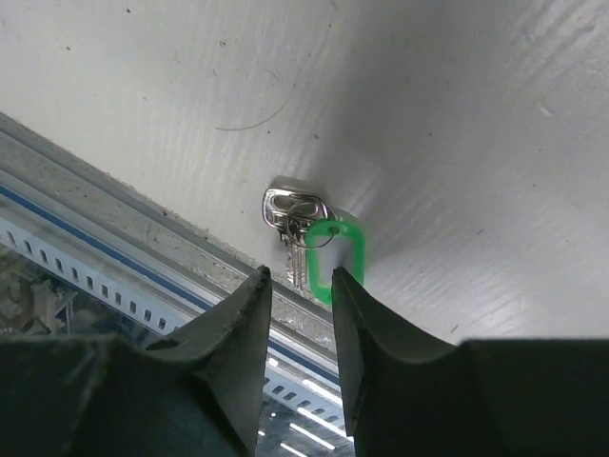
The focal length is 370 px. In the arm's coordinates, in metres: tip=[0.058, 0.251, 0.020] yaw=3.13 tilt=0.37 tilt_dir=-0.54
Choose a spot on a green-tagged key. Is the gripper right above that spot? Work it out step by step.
Green-tagged key: pixel (343, 252)
Spot straight below the gripper: (306, 265)
Offset right in the image ≈ 0.014 m
Offset up in the image ≈ 0.012 m
Image right, in the arm's axes = (cos(yaw), sin(yaw)) = (cos(3.13), sin(3.13)) = (-1.000, 0.012)
Image up, in the arm's axes = (-sin(yaw), cos(yaw)) = (-0.012, -1.000)
Move = offset right × image right + offset up × image up = 0.014 × (-1.000, 0.012) + 0.012 × (-0.012, -1.000) = (-0.014, -0.012) m
Target = tip + move = (0.058, 0.251) + (-0.014, -0.012) = (0.044, 0.239) m
Distance to move = √((-0.014)² + (-0.012)²) = 0.018 m
Lined up (within 0.02 m)? 0.018 < 0.02, so yes
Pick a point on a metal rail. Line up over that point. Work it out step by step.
Metal rail: pixel (114, 205)
Spot straight below the gripper: (306, 265)
Offset right in the image ≈ -0.099 m
Offset up in the image ≈ 0.005 m
Image right, in the arm's axes = (cos(yaw), sin(yaw)) = (cos(3.13), sin(3.13)) = (-1.000, 0.012)
Image up, in the arm's axes = (-sin(yaw), cos(yaw)) = (-0.012, -1.000)
Move = offset right × image right + offset up × image up = -0.099 × (-1.000, 0.012) + 0.005 × (-0.012, -1.000) = (0.099, -0.006) m
Target = tip + move = (0.058, 0.251) + (0.099, -0.006) = (0.157, 0.245) m
Distance to move = √(0.099² + (-0.006)²) = 0.099 m
Lined up before the move (within 0.02 m)? 0.099 ≥ 0.02, so no
